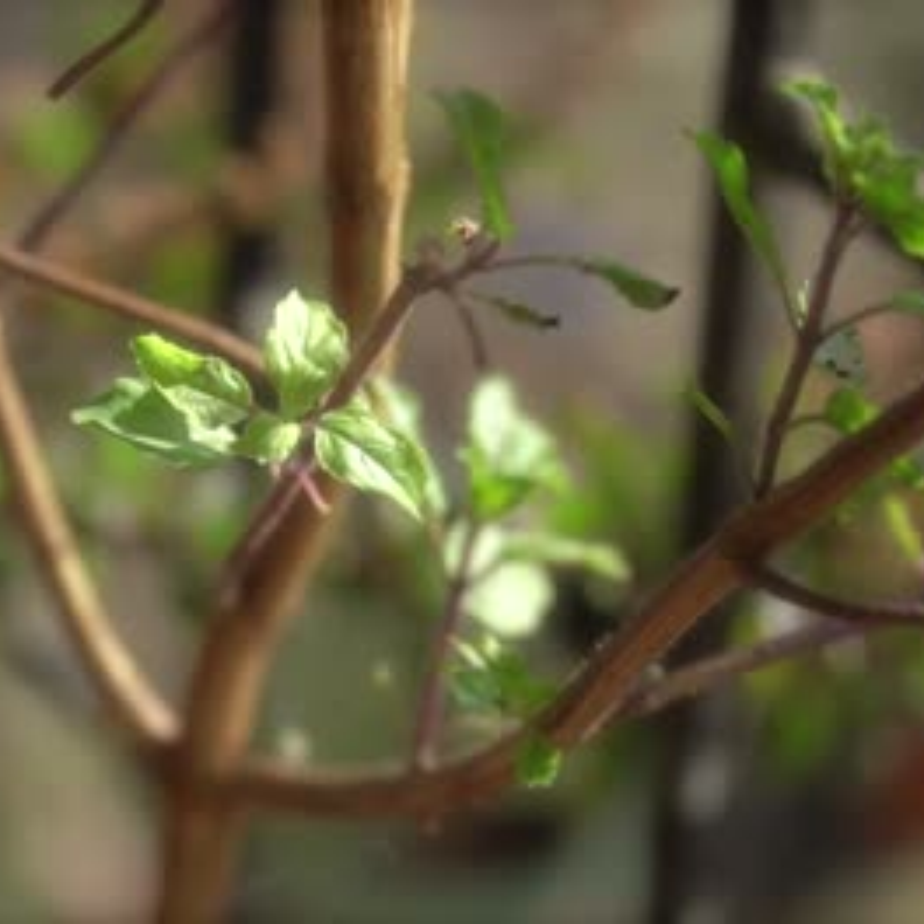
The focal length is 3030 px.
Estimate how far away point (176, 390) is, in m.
0.410
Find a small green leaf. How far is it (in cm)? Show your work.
Location: (747, 208)
Opposite edges: (708, 134), (792, 309)
Size in pixels = √((792 − 708)² + (309 − 134)²) = 194 px
True size ≈ 2.6 cm
Depth = focal length × true size ÷ size in pixels = 3030 × 2.6 ÷ 194 = 40.6 cm
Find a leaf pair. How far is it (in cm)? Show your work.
Location: (243, 428)
Opposite edges: (75, 411), (421, 446)
Size in pixels = √((421 − 75)² + (446 − 411)²) = 348 px
True size ≈ 4.7 cm
Depth = focal length × true size ÷ size in pixels = 3030 × 4.7 ÷ 348 = 40.9 cm
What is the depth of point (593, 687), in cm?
44.6
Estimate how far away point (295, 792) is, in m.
0.556
